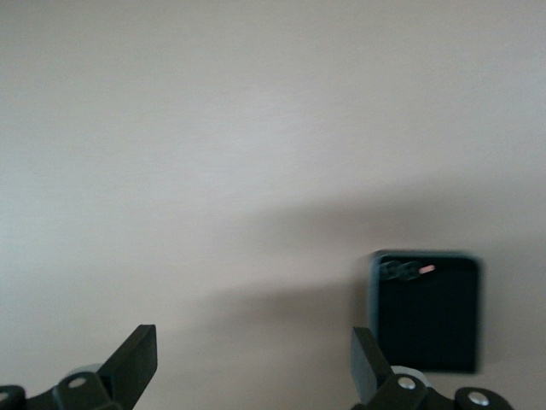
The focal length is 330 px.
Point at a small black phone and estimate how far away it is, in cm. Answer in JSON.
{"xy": [423, 296], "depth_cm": 21.0}
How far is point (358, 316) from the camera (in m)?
0.242
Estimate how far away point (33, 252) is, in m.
0.262
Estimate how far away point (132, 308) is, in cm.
25.8
